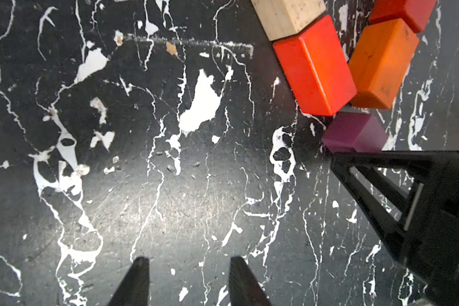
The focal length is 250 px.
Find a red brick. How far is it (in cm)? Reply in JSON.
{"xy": [313, 66], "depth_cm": 16.9}
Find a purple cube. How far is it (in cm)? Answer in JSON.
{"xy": [353, 133], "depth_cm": 19.5}
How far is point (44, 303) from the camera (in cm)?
15.5
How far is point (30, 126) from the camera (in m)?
0.14
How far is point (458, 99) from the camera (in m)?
0.28
